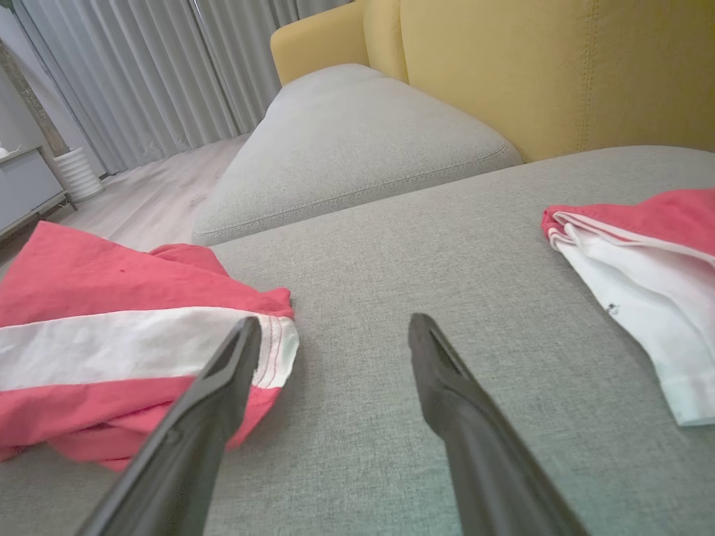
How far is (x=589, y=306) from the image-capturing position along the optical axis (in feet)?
0.65

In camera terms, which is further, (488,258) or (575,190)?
(575,190)

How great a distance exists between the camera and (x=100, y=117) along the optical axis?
129.73 inches

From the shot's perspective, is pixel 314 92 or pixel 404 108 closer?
pixel 404 108

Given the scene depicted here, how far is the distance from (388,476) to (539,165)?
1.180 feet

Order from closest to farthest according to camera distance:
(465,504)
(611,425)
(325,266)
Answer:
(465,504) → (611,425) → (325,266)

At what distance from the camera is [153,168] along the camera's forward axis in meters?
3.20

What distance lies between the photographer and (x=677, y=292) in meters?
0.17

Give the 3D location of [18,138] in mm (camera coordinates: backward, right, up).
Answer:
(-2541, -2496, 970)

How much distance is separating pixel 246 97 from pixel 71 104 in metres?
1.58

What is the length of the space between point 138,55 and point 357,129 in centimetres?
337.0

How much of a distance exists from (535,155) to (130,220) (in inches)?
81.96

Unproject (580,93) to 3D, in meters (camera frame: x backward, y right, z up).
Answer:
(-0.489, 0.277, 0.217)

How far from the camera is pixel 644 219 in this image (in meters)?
0.21

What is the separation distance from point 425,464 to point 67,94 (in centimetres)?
430.2

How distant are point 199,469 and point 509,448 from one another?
0.06m

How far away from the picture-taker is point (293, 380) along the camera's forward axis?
0.637 ft

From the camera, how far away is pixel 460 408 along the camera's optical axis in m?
0.08

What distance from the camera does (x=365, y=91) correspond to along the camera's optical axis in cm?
115.3

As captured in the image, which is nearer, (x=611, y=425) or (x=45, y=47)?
(x=611, y=425)

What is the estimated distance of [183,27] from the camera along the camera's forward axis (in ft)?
9.98

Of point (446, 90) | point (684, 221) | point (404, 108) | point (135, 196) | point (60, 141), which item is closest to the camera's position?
point (684, 221)

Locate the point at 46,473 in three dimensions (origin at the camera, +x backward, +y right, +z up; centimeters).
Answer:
(-17.5, -16.8, -11.1)
